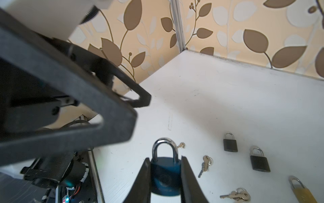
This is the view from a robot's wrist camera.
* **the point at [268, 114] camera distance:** 34 centimetres
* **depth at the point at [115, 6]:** 51 centimetres
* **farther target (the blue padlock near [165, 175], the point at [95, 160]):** the point at [95, 160]
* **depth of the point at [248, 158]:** 29 centimetres
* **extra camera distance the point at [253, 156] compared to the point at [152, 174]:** 20 centimetres
